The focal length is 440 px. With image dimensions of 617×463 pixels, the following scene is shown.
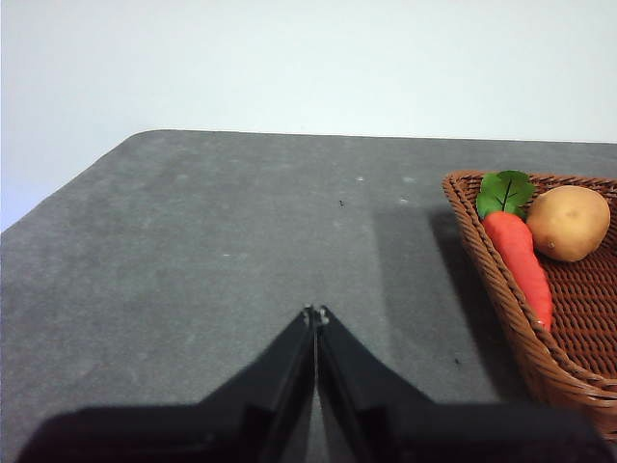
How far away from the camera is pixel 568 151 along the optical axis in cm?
71.3

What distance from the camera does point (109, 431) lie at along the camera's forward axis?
53 millimetres

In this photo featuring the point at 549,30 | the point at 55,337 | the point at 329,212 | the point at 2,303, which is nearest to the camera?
the point at 55,337

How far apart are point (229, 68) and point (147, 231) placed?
36.5cm

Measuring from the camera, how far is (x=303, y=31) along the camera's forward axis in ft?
2.204

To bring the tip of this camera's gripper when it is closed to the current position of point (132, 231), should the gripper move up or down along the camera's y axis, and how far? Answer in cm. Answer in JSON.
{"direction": "up", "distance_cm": 2.8}

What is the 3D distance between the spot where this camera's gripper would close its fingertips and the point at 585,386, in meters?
0.150

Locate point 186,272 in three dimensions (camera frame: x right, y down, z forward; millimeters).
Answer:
(-113, 35, 383)

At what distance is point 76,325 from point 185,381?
4.07 inches

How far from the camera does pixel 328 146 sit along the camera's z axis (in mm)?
703

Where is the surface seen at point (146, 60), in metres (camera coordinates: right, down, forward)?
(-0.266, -0.270, 0.690)

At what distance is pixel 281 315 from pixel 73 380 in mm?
143

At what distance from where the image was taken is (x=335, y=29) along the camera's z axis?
26.43 inches

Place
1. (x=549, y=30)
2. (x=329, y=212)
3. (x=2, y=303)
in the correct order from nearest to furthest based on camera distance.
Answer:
(x=2, y=303) < (x=329, y=212) < (x=549, y=30)

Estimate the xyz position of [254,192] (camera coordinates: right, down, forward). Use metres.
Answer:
(-0.076, -0.049, 0.535)

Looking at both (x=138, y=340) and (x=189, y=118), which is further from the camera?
(x=189, y=118)

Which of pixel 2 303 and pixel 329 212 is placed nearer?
pixel 2 303

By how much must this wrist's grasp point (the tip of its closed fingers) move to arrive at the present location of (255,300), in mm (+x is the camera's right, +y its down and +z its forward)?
(-48, 28, 219)

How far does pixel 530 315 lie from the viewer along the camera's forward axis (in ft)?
0.802

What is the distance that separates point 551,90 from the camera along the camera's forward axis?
72.4 centimetres

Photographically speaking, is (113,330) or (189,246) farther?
(189,246)

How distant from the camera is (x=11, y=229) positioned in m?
0.436

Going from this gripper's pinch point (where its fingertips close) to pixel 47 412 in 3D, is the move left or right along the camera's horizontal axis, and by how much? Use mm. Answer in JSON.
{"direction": "left", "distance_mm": 156}

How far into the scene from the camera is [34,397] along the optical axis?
0.864 ft

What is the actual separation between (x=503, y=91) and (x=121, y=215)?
24.07 inches

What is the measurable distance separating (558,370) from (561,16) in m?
0.655

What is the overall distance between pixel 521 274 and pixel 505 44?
1.655ft
